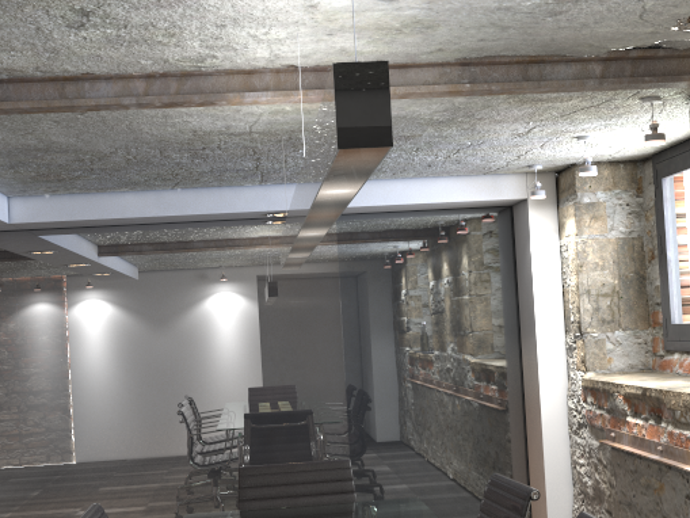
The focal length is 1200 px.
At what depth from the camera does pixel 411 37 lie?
320 centimetres

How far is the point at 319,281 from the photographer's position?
6677 millimetres

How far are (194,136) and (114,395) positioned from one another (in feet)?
7.83

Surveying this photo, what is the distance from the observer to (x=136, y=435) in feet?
21.5

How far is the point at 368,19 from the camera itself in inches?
118

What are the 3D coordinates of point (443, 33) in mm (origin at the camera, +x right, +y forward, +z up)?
(260, 3169, 592)

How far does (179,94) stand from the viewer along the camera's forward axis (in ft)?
11.4

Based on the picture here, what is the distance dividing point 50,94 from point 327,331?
3406 mm

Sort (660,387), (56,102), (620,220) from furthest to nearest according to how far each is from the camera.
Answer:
(620,220)
(660,387)
(56,102)

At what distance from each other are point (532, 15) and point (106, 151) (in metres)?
2.31

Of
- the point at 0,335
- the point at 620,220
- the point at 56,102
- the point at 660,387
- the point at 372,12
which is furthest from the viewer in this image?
the point at 0,335

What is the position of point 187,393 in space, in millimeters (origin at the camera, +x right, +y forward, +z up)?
(-860, 6587, -739)

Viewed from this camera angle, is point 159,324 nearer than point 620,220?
No

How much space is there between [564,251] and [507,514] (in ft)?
8.57

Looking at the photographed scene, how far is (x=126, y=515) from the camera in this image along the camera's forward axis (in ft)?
21.4

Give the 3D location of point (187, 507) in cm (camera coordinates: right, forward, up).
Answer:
(-86, 655, -136)

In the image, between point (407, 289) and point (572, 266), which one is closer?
point (572, 266)

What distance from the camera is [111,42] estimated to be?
3.09 m

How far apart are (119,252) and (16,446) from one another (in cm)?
118

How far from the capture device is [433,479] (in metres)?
6.63

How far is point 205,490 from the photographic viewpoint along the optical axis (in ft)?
21.5

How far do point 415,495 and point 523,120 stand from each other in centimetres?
271

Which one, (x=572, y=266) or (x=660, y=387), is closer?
(x=660, y=387)
